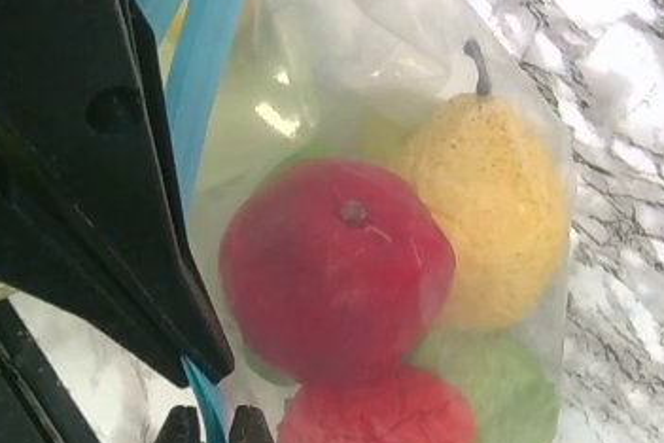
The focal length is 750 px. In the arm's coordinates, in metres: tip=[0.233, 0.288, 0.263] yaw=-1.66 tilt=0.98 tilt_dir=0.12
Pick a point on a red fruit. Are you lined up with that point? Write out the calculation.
Red fruit: at (335, 260)
Where the gripper would land, going straight down: (323, 404)
Error right in the image ≈ 0.010 m
Error up in the image ≈ 0.042 m
Image right, in the arm's axes = (cos(yaw), sin(yaw)) = (cos(-1.66), sin(-1.66)) = (-0.089, -0.996)
Image up, in the arm's axes = (-sin(yaw), cos(yaw)) = (0.996, -0.089)
Move = error right × image right + error up × image up = 0.010 × (-0.089, -0.996) + 0.042 × (0.996, -0.089) = (0.041, -0.014) m
Goal = tip + move = (0.233, 0.288) + (0.041, -0.014) = (0.274, 0.274) m
Length of the move = √(0.041² + (-0.014)²) = 0.043 m
Lined up (within 0.02 m)? 0.043 ≥ 0.02, so no
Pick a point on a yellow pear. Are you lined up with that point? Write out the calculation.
Yellow pear: at (479, 165)
Where the gripper would land, going straight down: (323, 404)
Error right in the image ≈ 0.050 m
Error up in the image ≈ 0.078 m
Image right, in the arm's axes = (cos(yaw), sin(yaw)) = (cos(-1.66), sin(-1.66)) = (-0.089, -0.996)
Image up, in the arm's axes = (-sin(yaw), cos(yaw)) = (0.996, -0.089)
Move = error right × image right + error up × image up = 0.050 × (-0.089, -0.996) + 0.078 × (0.996, -0.089) = (0.073, -0.057) m
Goal = tip + move = (0.233, 0.288) + (0.073, -0.057) = (0.306, 0.231) m
Length of the move = √(0.073² + (-0.057)²) = 0.093 m
Lined up (within 0.02 m)? 0.093 ≥ 0.02, so no
